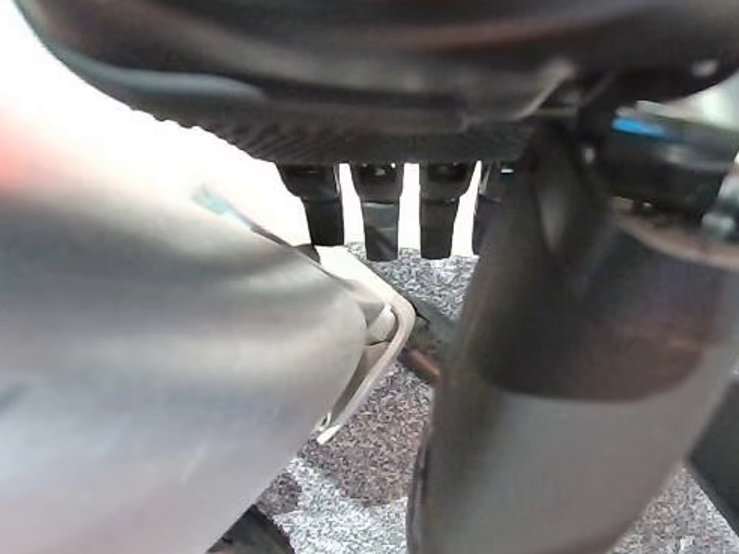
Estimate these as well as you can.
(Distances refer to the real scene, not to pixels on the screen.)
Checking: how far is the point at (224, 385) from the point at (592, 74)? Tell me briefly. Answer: Just about 8 cm.
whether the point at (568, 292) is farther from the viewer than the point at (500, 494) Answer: no
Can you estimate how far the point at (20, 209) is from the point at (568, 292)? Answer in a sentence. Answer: I'd say 8 cm.
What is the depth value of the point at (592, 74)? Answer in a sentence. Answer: The point at (592, 74) sits about 5 cm away.
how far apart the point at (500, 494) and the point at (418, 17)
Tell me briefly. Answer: approx 8 cm
